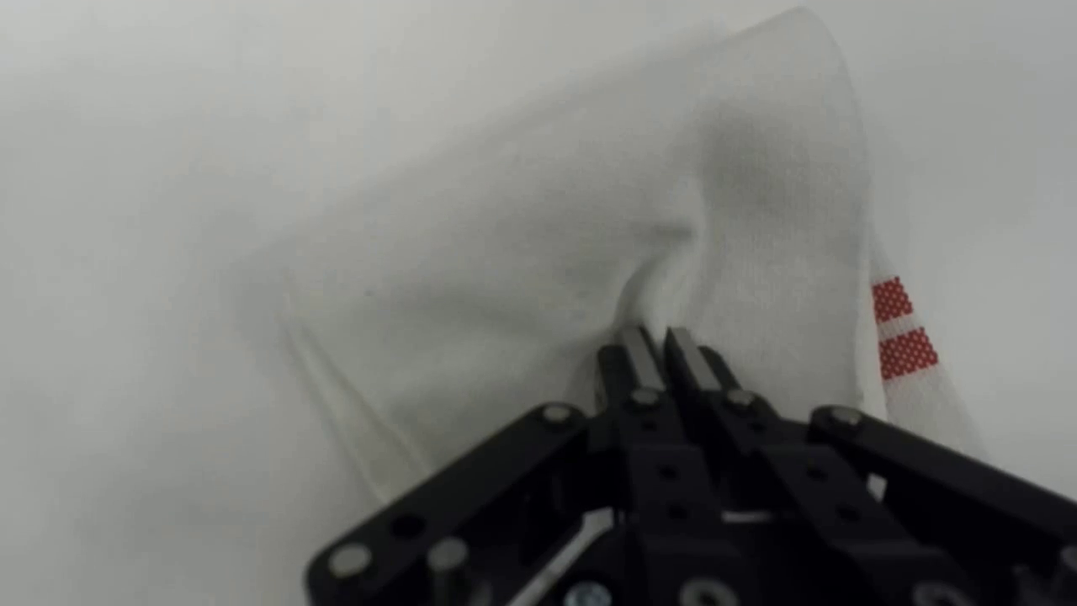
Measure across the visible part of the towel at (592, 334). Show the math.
True span ≈ 15.8 cm
Opposite edges: (335, 428), (871, 234)
Span in the image = √((871 - 335)² + (428 - 234)²) = 570 px
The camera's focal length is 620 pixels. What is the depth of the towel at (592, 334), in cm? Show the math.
Depth = focal length × true span / span in the image = 620 × 15.8 / 570 = 17.2 cm
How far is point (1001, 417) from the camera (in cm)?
17.8
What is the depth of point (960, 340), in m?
0.18
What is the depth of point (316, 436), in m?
0.18
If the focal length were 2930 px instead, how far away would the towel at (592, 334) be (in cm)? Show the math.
Depth = focal length × true span / span in the image = 2930 × 15.8 / 570 = 81.2 cm
